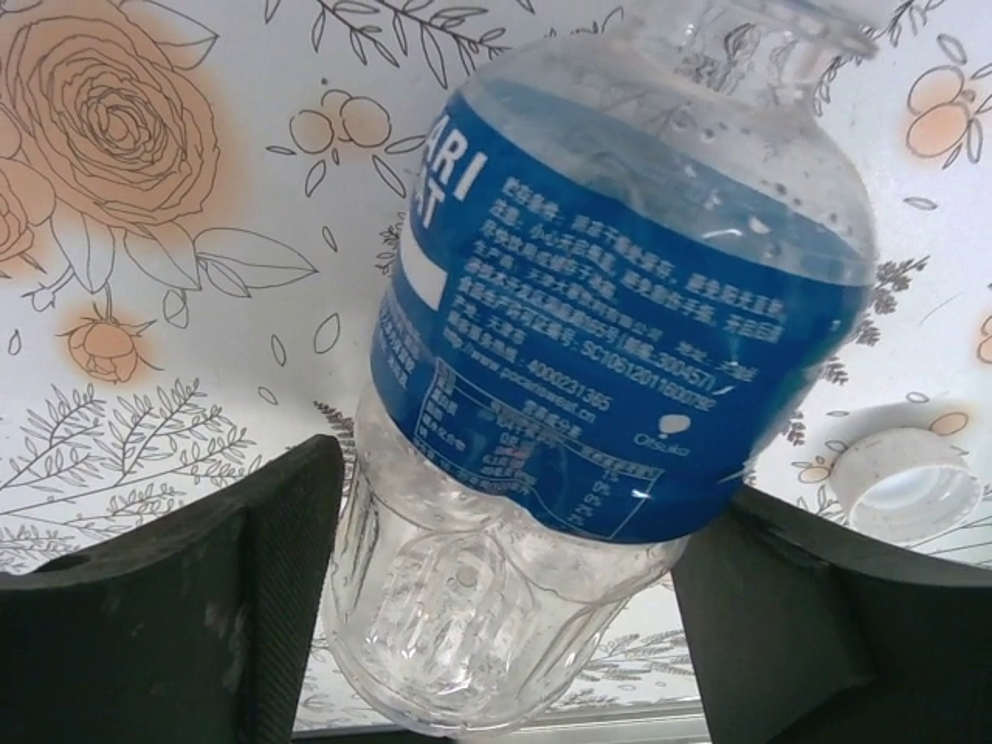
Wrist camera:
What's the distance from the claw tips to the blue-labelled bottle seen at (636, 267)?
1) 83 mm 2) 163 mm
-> 1
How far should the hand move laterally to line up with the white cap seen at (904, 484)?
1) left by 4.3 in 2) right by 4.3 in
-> 2
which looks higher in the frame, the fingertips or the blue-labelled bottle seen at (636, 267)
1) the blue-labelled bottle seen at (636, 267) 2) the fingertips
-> 1
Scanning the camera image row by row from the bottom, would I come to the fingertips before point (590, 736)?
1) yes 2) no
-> 2
